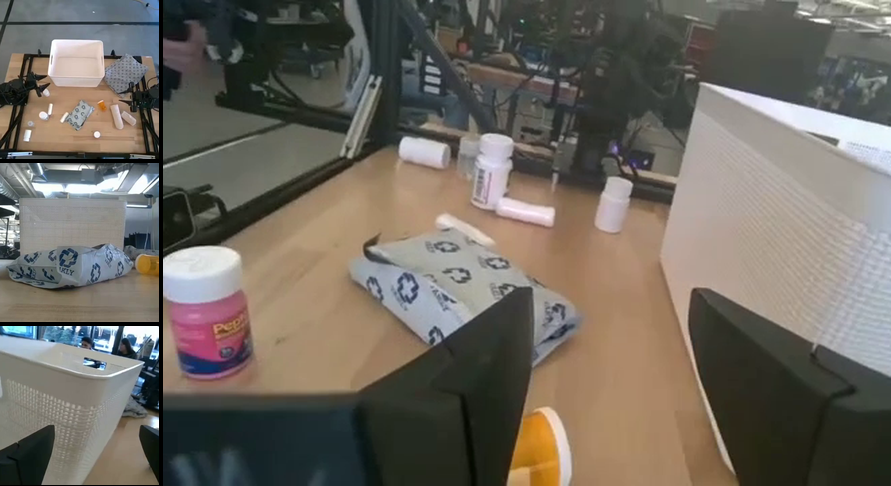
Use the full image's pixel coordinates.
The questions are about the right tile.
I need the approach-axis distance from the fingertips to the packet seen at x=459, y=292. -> 206 millimeters
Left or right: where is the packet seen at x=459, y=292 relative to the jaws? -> Left
